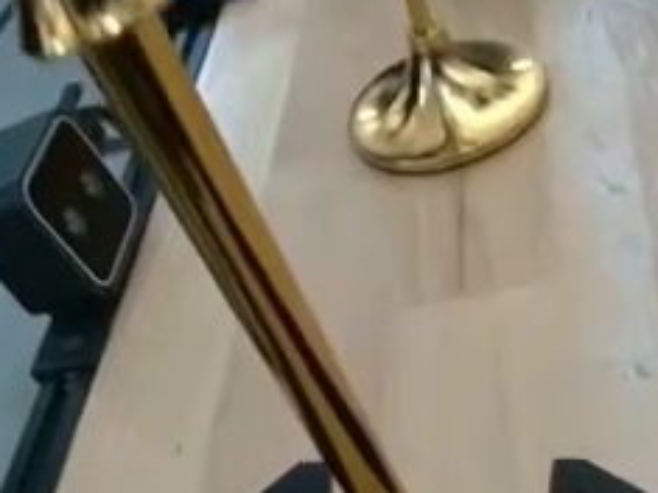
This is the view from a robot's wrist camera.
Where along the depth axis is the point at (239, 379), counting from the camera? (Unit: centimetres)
I'd say 25.0 cm.

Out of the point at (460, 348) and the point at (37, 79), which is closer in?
The point at (460, 348) is closer to the camera.

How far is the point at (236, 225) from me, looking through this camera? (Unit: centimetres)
It's roughly 7.2 cm from the lens.

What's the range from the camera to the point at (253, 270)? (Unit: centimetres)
It's 7.4 cm away.

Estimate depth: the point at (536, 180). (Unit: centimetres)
26.6 cm, roughly.

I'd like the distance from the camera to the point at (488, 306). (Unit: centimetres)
Around 23.6 cm.

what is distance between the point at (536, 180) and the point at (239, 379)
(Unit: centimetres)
Straight line: 10.3 cm.

